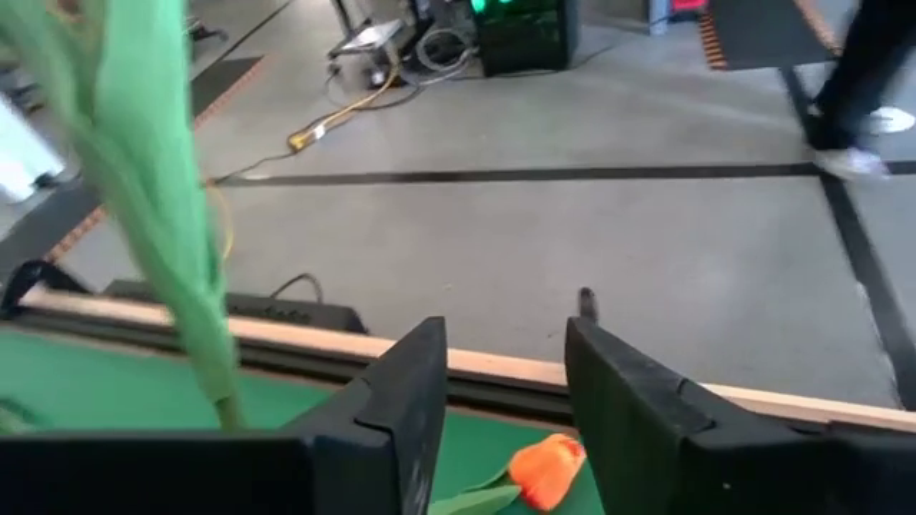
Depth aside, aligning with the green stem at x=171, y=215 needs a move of 0.067 m left and 0.032 m up.
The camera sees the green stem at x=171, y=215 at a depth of 0.089 m.
